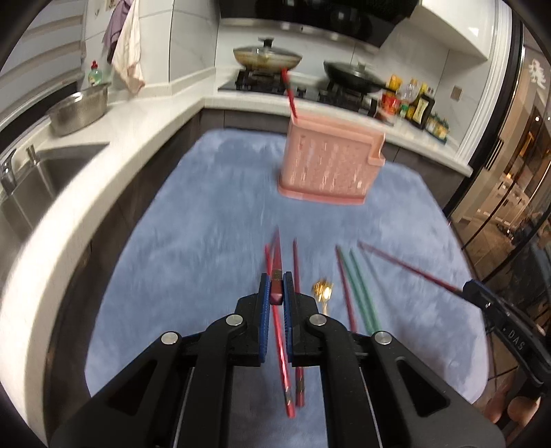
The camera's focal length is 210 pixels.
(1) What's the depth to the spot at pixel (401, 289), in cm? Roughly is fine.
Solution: Close to 29 cm.
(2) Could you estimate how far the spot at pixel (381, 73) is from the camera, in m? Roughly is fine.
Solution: It's about 0.94 m away.
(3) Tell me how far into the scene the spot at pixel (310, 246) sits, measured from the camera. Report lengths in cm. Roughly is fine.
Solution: I'd estimate 33 cm.
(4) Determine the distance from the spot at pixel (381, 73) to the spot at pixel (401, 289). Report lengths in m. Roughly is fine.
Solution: The distance is about 1.29 m.
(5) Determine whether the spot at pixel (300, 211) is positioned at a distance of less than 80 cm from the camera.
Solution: Yes
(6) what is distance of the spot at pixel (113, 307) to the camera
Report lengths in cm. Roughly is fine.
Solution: Maybe 21 cm.
